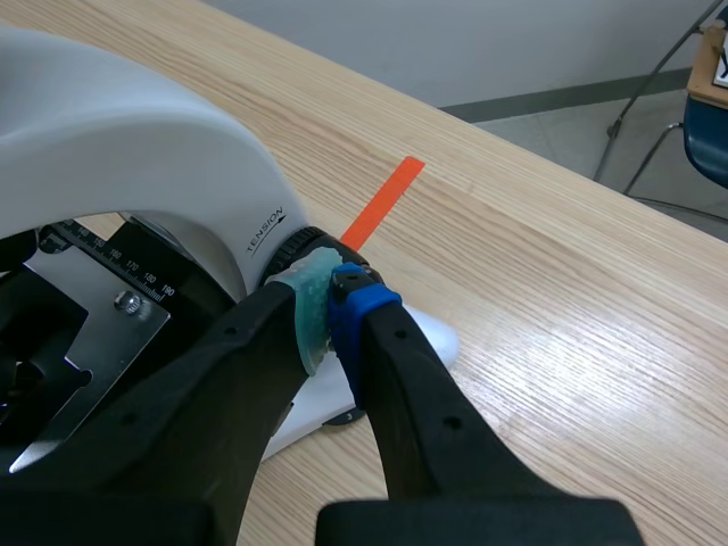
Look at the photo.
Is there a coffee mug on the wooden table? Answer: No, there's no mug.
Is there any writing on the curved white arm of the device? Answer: Yes, the word "TENSION" is printed on it with an arrow.
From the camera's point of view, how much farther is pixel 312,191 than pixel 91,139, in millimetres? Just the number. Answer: 299
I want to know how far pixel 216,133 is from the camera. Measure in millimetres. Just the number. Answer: 149
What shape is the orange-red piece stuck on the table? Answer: It is a long, narrow rectangular strip.
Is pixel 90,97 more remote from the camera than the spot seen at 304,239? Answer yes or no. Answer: No
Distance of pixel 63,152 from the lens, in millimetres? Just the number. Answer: 110
